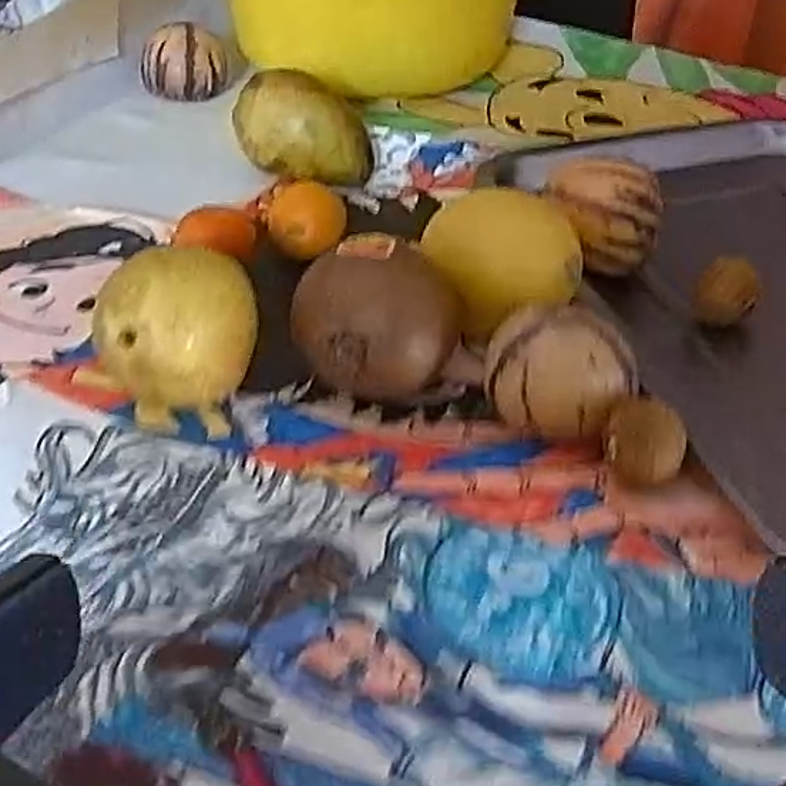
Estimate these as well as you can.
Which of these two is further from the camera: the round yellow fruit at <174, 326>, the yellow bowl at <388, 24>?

The yellow bowl

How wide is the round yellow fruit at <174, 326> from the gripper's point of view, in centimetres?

5.2cm

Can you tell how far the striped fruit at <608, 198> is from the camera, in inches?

16.0in

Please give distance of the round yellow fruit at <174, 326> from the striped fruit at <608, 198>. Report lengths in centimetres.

18.1cm

